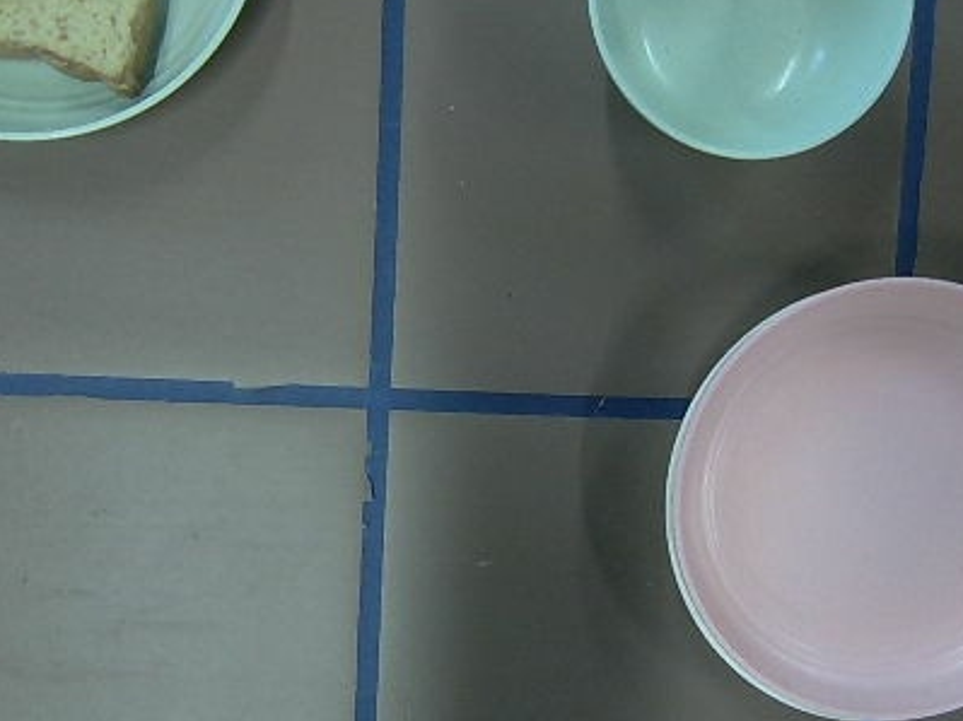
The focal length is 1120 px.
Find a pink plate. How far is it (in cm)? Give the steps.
Pixel: (894, 488)
Endpoints: (890, 278), (890, 719)
Size in the image = 719 − 278 = 441 px
Physical size ≈ 20.2 cm
Distance = focal length × physical size / size in the image = 1120 × 20.2 / 441 = 51.3 cm
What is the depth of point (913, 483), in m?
0.53
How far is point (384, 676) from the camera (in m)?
0.52
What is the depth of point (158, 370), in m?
0.50
